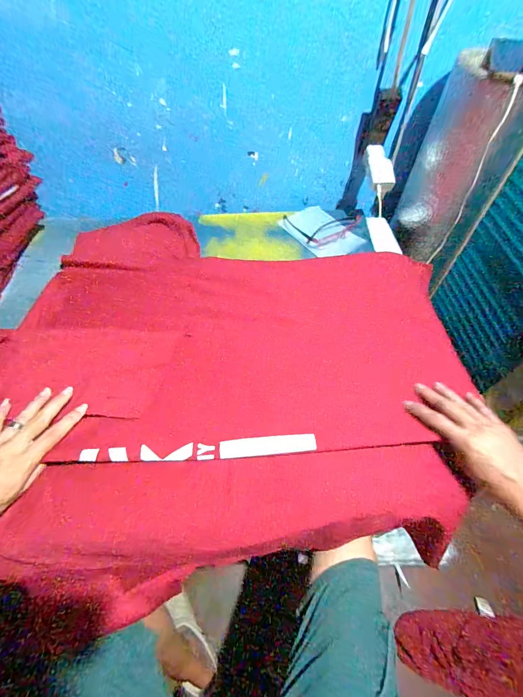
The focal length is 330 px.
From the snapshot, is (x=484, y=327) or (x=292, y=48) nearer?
(x=292, y=48)

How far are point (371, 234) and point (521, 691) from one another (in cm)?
76.2

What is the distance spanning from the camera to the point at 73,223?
0.768m

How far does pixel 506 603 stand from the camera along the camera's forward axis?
427 mm

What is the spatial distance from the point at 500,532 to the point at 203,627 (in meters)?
0.807

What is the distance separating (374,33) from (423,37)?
0.085m

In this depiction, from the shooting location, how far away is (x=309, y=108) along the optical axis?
2.284ft

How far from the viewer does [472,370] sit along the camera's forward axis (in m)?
0.833

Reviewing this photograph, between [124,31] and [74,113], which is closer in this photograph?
[124,31]

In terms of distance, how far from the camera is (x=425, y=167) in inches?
27.33

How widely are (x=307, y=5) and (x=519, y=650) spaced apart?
1.008 meters

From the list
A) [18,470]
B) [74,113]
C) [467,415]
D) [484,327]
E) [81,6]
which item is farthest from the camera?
[484,327]

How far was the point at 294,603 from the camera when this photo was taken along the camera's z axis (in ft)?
1.854

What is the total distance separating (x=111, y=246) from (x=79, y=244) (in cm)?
6.8

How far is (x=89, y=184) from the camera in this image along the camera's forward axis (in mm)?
742

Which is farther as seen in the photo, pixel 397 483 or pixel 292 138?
pixel 292 138

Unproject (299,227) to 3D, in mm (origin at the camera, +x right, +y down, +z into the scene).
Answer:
(85, -273, 756)

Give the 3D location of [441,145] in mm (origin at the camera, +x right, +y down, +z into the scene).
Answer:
(352, -397, 656)

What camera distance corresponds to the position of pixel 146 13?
58.2 centimetres

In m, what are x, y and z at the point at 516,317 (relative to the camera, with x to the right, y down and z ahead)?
(0.541, -0.066, 0.712)

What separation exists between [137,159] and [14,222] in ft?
0.916

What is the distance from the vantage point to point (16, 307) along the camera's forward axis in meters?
0.679

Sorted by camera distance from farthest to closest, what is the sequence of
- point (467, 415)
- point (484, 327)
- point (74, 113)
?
point (484, 327), point (74, 113), point (467, 415)
